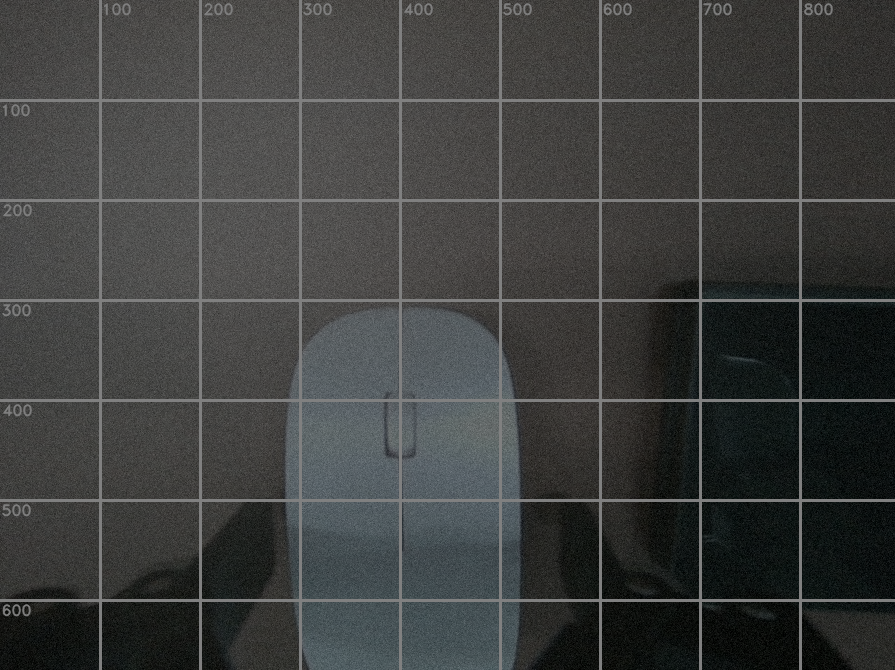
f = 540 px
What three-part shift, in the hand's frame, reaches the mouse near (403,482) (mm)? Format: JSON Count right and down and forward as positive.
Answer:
{"right_mm": -1, "down_mm": -33, "forward_mm": -36}
